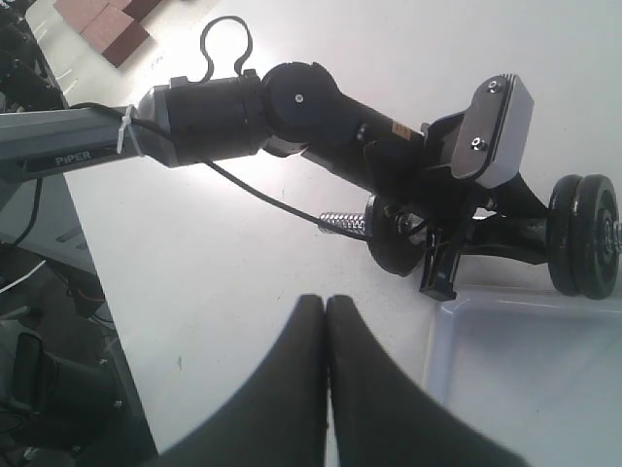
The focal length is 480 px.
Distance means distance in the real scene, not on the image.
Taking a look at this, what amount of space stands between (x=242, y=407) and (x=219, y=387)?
1.580 feet

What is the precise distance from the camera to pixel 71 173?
0.966m

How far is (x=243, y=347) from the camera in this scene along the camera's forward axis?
1.745 feet

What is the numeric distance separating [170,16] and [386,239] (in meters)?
0.939

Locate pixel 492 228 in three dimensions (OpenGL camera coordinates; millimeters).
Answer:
(131, -9, -347)

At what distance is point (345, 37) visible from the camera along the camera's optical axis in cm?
73.0

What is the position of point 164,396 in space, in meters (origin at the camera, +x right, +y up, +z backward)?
(-0.166, -0.207, -0.553)

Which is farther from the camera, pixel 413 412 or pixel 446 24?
pixel 446 24

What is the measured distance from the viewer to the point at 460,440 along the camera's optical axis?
65mm

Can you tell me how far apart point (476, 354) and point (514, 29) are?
1.263ft

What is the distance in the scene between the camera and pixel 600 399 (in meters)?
0.348

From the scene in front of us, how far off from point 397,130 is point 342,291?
0.210 metres

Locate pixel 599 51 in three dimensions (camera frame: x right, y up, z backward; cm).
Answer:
(29.6, 16.8, -49.5)

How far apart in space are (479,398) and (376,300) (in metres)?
0.130

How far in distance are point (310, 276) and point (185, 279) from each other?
19.6 centimetres

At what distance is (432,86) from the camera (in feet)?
1.927

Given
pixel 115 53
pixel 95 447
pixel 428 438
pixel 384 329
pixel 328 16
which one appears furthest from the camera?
pixel 115 53

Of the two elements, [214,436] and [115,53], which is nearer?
[214,436]

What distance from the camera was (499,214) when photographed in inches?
13.61

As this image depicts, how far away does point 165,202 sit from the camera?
0.751 m

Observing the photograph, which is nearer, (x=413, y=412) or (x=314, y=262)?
(x=413, y=412)

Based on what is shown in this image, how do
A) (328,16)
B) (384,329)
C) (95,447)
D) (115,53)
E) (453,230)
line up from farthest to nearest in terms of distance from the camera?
(115,53) > (328,16) > (95,447) > (384,329) > (453,230)

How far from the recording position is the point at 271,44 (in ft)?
2.723
